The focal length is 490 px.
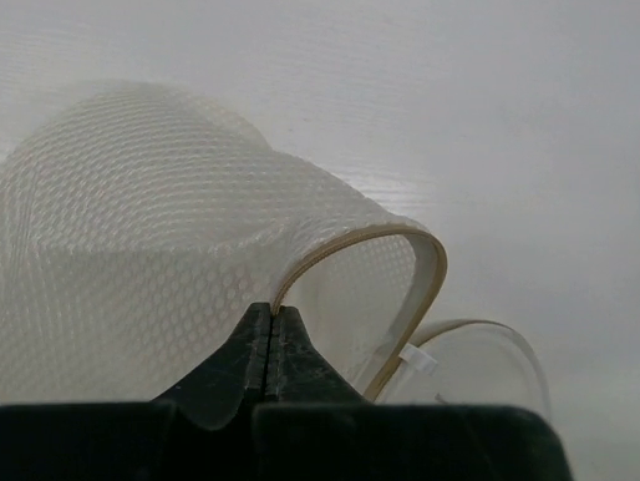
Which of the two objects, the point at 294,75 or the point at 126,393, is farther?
the point at 294,75

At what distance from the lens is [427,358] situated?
0.982 feet

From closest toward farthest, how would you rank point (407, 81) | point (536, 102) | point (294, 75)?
point (294, 75) → point (407, 81) → point (536, 102)

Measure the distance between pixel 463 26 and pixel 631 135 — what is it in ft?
0.536

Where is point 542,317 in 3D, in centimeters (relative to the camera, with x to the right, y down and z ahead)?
(15.3, 5.3, 34.2)

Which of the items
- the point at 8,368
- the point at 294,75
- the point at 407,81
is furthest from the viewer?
the point at 407,81

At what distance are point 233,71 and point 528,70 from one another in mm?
202

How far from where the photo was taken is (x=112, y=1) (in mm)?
234

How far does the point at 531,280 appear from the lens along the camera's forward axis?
33.7cm

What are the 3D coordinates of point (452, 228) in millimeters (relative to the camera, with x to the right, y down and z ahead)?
(83, -7, 312)

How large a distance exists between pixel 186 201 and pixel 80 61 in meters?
0.082

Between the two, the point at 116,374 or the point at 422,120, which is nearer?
the point at 116,374

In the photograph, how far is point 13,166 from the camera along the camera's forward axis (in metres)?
0.218

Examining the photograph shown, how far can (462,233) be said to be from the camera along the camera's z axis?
0.315 m

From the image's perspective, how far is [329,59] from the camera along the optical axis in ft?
0.915

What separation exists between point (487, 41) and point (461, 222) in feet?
0.386

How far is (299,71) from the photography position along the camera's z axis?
0.892ft

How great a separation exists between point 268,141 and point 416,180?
0.095 meters

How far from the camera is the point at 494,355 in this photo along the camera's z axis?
1.069ft

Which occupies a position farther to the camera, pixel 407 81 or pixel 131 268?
pixel 407 81

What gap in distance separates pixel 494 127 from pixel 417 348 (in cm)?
15.1

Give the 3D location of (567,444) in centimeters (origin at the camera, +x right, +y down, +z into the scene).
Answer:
(17.8, 14.7, 35.2)

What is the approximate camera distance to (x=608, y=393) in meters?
0.368
